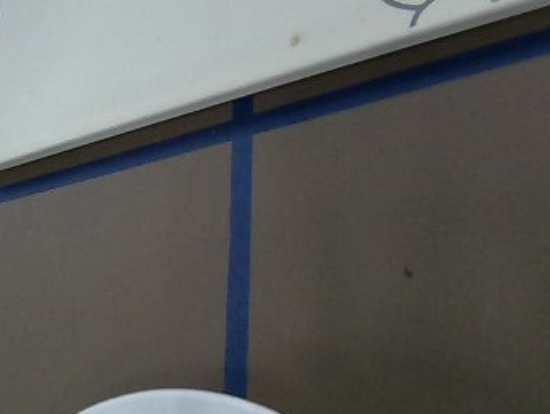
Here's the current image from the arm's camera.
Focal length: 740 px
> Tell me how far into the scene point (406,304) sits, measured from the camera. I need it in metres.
It's 0.258 metres away.
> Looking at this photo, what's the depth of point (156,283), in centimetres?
I'd estimate 31.4 centimetres.
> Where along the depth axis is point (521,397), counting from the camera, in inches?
Roughly 9.1 inches.
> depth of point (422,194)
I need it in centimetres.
I'd estimate 26.9 centimetres.
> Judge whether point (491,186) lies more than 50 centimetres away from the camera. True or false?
False.
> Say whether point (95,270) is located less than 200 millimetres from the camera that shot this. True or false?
False.
